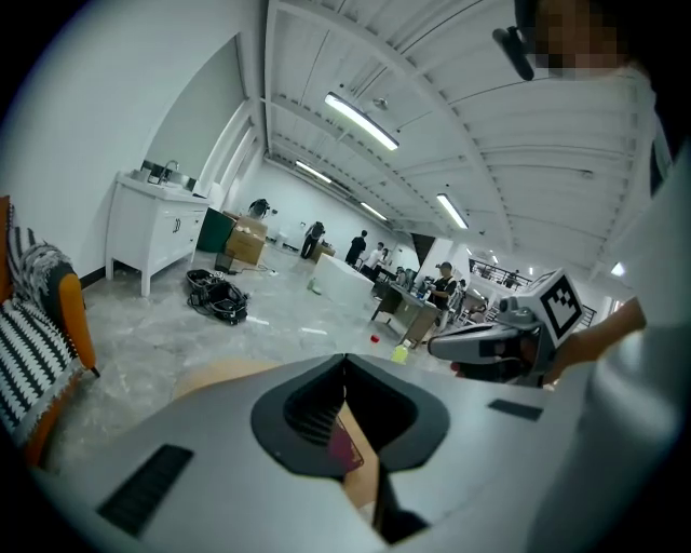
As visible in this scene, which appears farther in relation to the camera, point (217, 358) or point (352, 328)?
point (352, 328)

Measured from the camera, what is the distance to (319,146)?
3.279 m

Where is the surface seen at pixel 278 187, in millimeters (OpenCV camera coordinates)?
(-2008, -2797, 4623)

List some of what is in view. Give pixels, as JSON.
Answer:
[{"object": "book", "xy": [346, 448]}]

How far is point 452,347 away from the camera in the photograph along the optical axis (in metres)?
0.142

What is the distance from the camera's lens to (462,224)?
2.952 meters

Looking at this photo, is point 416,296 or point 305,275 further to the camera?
point 305,275

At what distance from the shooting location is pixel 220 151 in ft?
6.152

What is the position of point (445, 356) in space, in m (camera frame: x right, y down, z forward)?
(0.110, 0.086, 0.146)

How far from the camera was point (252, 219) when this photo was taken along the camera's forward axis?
2.707 meters

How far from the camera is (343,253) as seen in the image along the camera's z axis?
554.5cm

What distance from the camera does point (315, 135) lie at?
2870 millimetres

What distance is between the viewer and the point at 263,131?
3005mm

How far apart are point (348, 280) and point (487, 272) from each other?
4.676 meters

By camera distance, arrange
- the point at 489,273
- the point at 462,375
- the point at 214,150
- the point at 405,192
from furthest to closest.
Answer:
the point at 489,273, the point at 405,192, the point at 214,150, the point at 462,375

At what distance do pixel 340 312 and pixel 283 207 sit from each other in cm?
408.6

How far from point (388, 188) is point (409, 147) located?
178.3 cm

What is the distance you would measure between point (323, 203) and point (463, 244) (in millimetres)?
4379
